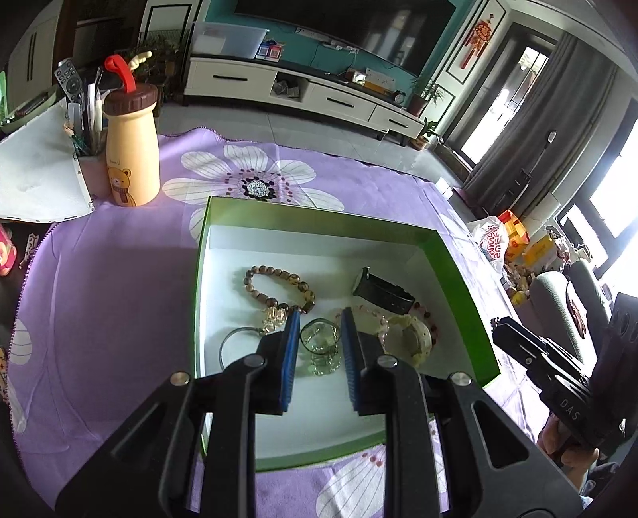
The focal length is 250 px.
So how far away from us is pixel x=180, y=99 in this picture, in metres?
1.246 metres

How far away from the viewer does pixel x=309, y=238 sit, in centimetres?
26.1 centimetres

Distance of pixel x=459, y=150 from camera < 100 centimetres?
No

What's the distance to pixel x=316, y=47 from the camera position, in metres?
1.415 metres

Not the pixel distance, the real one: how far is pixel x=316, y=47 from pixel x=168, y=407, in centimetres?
213.5 centimetres

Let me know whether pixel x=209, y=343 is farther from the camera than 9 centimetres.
Yes

